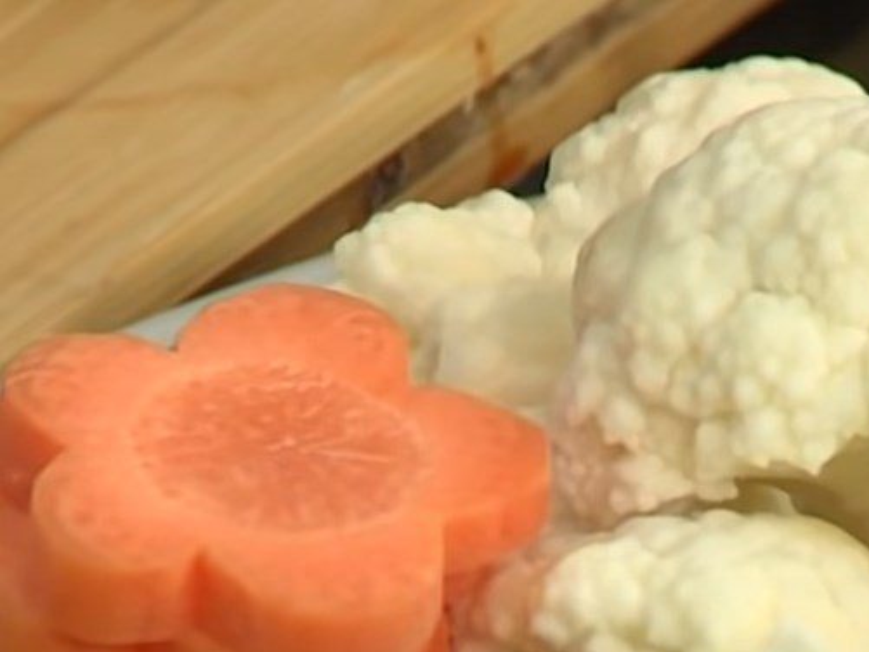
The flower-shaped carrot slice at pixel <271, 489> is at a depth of 24.8cm.
